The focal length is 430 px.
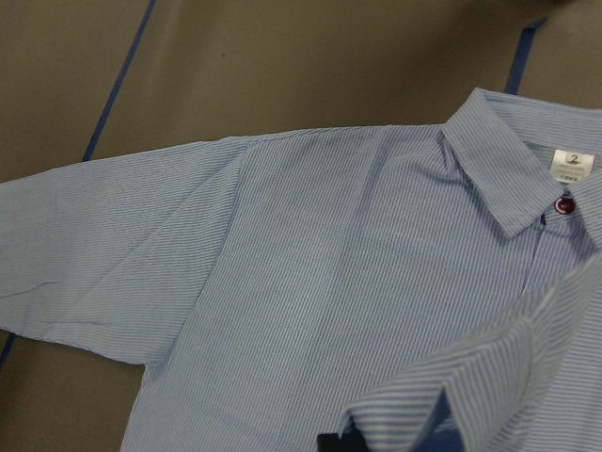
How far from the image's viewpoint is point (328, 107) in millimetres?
399

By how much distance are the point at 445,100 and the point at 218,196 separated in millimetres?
218

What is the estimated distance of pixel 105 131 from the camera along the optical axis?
0.48 m

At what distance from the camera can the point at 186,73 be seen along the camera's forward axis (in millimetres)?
460

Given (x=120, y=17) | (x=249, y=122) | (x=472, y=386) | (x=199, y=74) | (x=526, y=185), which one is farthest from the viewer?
(x=120, y=17)

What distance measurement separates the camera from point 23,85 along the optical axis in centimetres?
53.4

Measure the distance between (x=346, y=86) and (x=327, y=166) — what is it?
78 millimetres

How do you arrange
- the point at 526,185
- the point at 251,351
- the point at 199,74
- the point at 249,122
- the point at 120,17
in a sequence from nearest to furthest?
the point at 526,185, the point at 251,351, the point at 249,122, the point at 199,74, the point at 120,17

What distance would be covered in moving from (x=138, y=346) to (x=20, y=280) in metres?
0.17

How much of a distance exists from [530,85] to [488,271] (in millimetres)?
155

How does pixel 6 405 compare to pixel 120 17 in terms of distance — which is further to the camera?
pixel 120 17

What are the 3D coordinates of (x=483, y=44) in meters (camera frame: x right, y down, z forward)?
(0.154, -0.152, 0.367)

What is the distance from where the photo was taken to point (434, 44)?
38.1 cm

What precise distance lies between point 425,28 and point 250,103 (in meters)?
0.17

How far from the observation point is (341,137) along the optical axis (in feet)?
1.27

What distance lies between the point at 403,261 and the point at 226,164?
192mm

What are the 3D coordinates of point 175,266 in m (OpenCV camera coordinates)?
(-0.118, 0.039, 0.405)

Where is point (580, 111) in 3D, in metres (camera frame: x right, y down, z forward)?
(0.212, -0.086, 0.330)

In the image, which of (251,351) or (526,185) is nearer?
(526,185)

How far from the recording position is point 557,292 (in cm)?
22.8

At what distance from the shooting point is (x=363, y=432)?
0.15m

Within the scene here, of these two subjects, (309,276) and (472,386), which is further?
(309,276)

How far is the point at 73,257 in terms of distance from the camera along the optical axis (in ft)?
1.46
